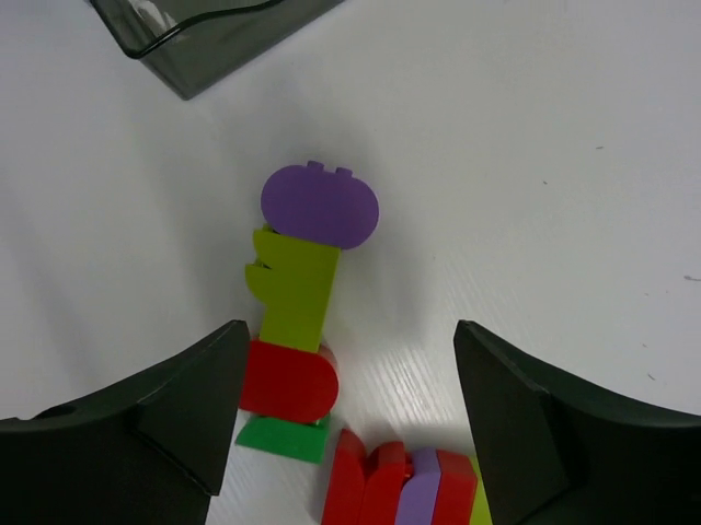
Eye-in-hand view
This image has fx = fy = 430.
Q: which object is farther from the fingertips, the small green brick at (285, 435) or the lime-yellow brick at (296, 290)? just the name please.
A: small green brick
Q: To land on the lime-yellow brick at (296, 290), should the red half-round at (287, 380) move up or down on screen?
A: up
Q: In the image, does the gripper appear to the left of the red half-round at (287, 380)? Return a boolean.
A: false
